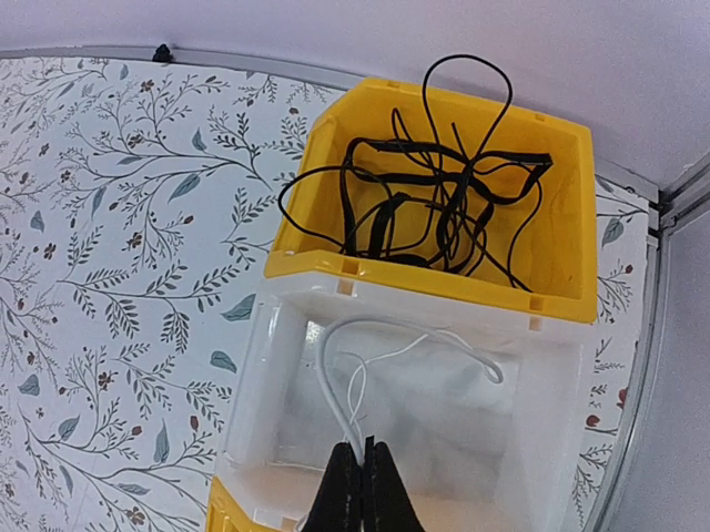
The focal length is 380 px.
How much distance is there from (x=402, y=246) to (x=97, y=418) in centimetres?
26.4

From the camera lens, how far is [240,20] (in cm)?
30.3

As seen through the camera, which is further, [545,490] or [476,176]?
[476,176]

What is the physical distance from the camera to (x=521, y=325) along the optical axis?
160 millimetres

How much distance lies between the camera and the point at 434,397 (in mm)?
221

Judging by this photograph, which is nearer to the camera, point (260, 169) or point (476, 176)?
point (476, 176)

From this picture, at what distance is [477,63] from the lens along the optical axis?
26.7 centimetres

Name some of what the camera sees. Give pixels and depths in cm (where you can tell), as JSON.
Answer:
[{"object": "white wire", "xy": [488, 364]}, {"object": "white bin", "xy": [262, 377], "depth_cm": 18.9}]

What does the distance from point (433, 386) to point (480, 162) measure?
0.14 m

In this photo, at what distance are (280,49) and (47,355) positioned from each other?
35.7 cm

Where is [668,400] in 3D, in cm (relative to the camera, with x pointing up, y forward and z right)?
(-11.4, 22.7, 26.1)

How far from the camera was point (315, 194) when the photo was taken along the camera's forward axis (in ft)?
0.72

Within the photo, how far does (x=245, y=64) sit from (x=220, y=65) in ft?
0.09

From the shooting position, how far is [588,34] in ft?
0.64

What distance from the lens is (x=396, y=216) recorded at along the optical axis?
25.9 cm

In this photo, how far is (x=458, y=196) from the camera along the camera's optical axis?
222 millimetres

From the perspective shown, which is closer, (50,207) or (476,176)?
(476,176)

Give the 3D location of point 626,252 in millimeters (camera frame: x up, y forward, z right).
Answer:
(9, 245, 211)
